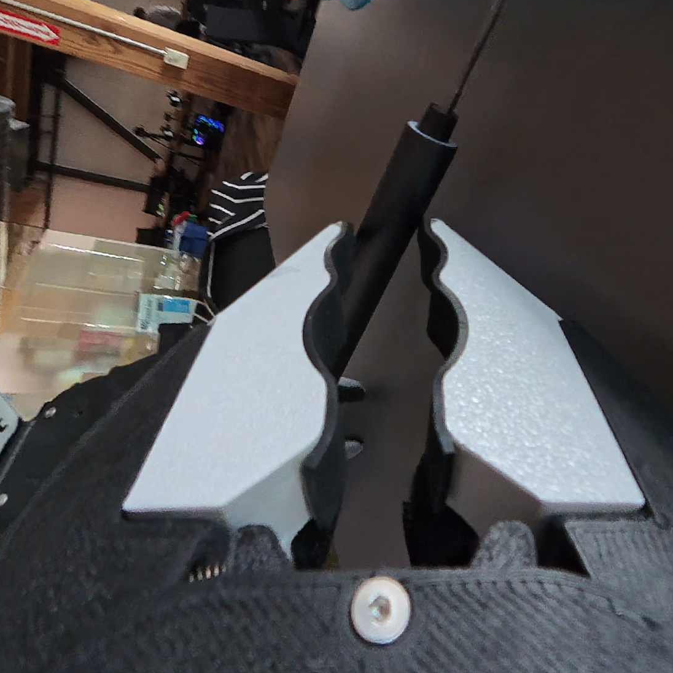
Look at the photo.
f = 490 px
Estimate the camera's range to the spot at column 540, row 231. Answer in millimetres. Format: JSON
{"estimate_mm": 126}
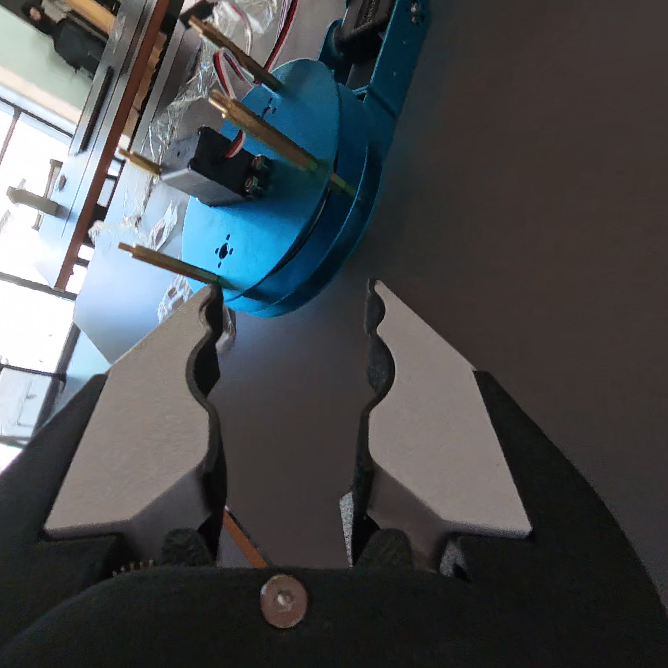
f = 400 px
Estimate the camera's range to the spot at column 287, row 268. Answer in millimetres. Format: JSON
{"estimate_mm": 171}
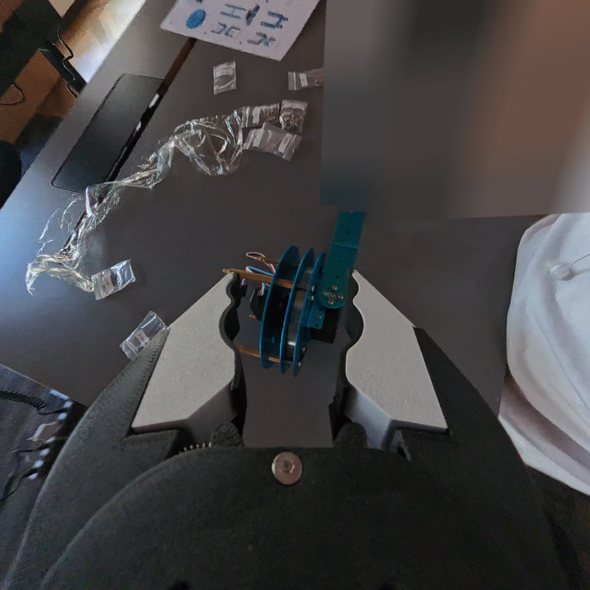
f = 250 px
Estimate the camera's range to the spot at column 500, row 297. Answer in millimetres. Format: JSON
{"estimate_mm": 277}
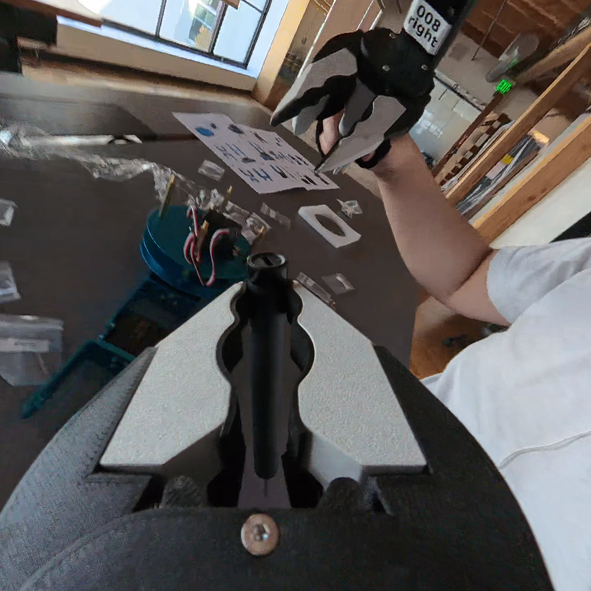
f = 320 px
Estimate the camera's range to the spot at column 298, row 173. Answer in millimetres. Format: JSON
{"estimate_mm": 872}
